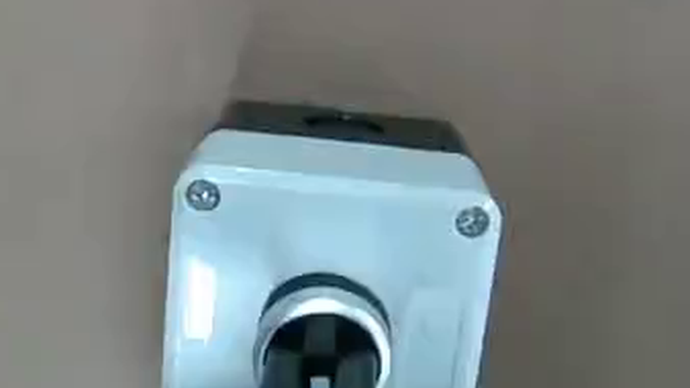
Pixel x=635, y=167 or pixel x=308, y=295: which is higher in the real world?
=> pixel x=308, y=295
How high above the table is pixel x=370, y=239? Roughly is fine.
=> about 7cm
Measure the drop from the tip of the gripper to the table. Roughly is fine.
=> about 8cm
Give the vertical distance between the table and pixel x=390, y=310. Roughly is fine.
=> about 7cm
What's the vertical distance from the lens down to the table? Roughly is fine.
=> about 22cm
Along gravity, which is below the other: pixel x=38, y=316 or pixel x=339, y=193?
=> pixel x=38, y=316
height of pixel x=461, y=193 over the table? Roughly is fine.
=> about 7cm
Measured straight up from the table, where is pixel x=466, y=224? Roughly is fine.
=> about 7cm
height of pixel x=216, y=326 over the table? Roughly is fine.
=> about 7cm
